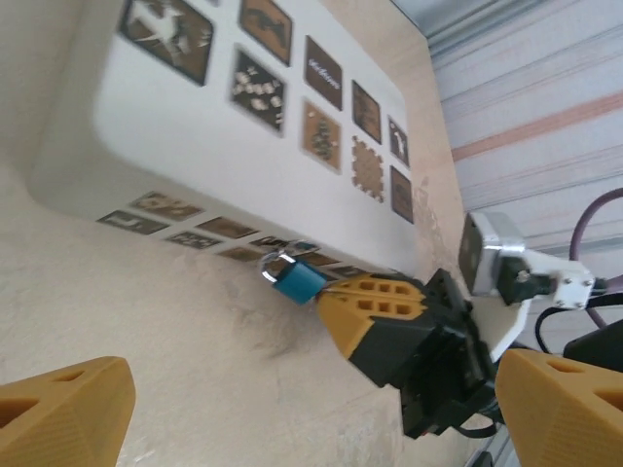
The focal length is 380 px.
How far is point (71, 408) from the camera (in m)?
0.072
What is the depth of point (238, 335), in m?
0.258
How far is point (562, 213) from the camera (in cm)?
66.3
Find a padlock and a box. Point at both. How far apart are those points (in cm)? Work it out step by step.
Padlock: at (299, 281), depth: about 23.4 cm
Box: at (232, 128), depth: about 17.5 cm
Difference across the image: about 8.4 cm
Depth difference = 23.4 - 17.5 = 5.9 cm
Total distance = sqrt(difference across the image^2 + depth difference^2) = sqrt(8.4^2 + 5.9^2) = 10.3 cm
